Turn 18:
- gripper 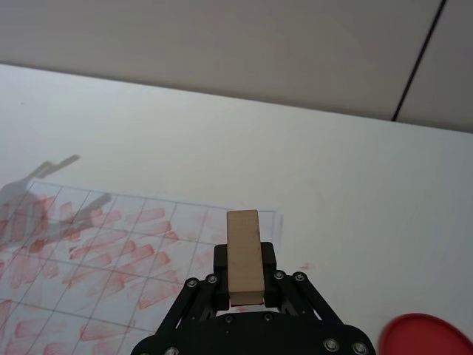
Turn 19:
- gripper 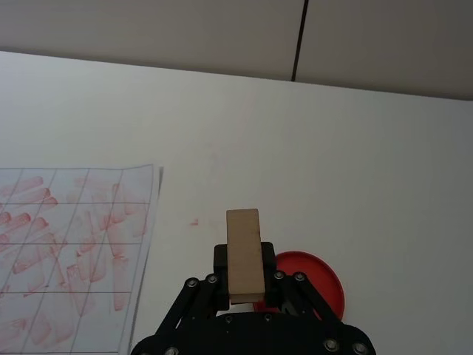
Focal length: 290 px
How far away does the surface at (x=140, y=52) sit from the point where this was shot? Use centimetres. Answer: Depth: 37.3 centimeters.
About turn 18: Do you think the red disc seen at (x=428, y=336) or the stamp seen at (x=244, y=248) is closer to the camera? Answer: Should be the stamp.
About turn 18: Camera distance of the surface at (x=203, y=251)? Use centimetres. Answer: 26.4 centimeters from the camera.
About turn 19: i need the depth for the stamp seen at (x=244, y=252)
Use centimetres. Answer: It's 15.4 centimeters away.
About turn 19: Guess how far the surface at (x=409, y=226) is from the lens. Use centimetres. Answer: 25.5 centimeters from the camera.
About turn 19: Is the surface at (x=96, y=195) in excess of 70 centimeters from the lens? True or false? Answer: false
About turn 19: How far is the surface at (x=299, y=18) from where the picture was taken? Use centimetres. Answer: I'd say 30.2 centimeters.
